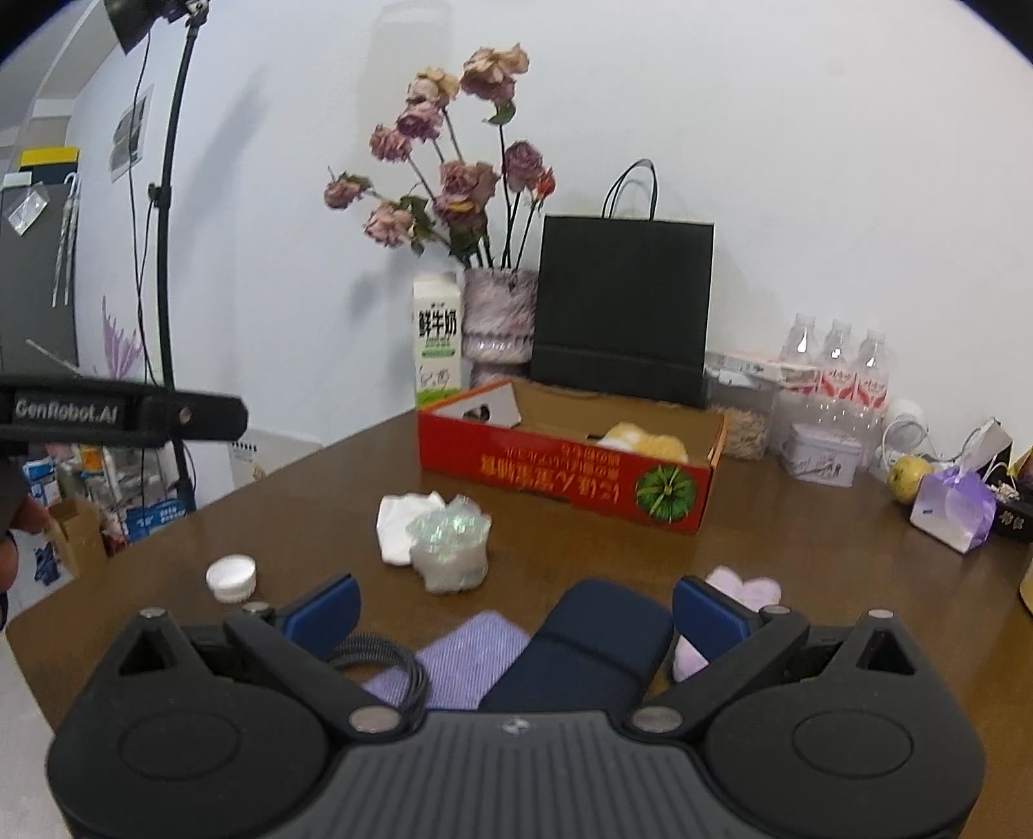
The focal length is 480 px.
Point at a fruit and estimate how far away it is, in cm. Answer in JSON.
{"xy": [909, 470], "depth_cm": 48.3}
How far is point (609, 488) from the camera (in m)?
0.460
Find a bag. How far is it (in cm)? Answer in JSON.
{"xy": [622, 286], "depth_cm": 62.7}
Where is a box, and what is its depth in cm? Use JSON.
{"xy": [511, 435], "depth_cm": 48.9}
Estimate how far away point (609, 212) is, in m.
0.691
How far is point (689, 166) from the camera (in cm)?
61.9
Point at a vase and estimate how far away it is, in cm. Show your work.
Location: (500, 298)
Edge pixels: (463, 315), (534, 317)
Apparent span = sqrt((534 - 463)^2 + (317 - 315)^2) = 71 px
Physical span: about 10.9 cm
Distance from the camera = focal length * physical span / apparent span = 480 * 10.9 / 71 = 73.7 cm
